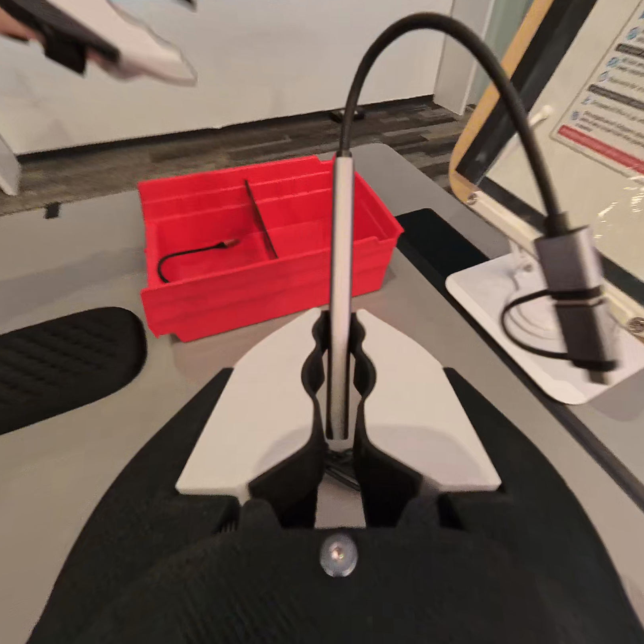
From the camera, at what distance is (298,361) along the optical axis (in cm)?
9.8

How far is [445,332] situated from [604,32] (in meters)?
0.295

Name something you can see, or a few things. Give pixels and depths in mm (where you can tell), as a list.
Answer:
- black mat [437,242]: 516 mm
- short black usb-c cable [194,252]
- red bin [217,291]: 344 mm
- slim silver hub [341,263]: 119 mm
- adapter [574,300]: 118 mm
- black padded chair armrest [43,366]: 362 mm

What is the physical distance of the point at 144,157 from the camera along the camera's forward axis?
2.380 meters

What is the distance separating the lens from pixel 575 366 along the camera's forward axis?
130mm

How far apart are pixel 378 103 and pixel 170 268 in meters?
3.346

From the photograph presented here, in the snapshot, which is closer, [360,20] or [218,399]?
[218,399]

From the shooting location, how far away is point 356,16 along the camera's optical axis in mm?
2453

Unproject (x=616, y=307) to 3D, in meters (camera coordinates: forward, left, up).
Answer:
(0.236, -0.232, 0.011)

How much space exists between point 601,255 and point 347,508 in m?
0.306

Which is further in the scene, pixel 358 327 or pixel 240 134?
pixel 240 134

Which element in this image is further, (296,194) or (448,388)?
(296,194)

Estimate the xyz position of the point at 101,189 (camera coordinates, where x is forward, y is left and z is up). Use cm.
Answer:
(209.7, 133.2, 81.0)

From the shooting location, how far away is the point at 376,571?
1.84 inches

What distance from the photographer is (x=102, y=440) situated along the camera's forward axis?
0.328 m

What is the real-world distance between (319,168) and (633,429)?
0.512 metres

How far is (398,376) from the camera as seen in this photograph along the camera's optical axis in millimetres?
90

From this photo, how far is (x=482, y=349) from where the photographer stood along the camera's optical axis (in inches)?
15.03
